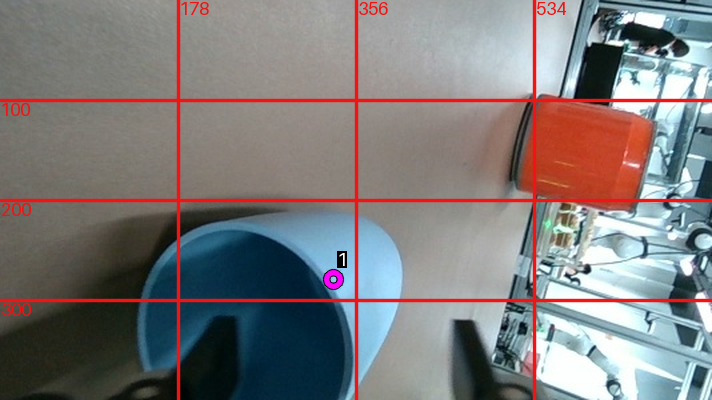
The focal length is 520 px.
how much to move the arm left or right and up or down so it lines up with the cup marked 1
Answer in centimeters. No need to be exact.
0 to the left, then 3 up
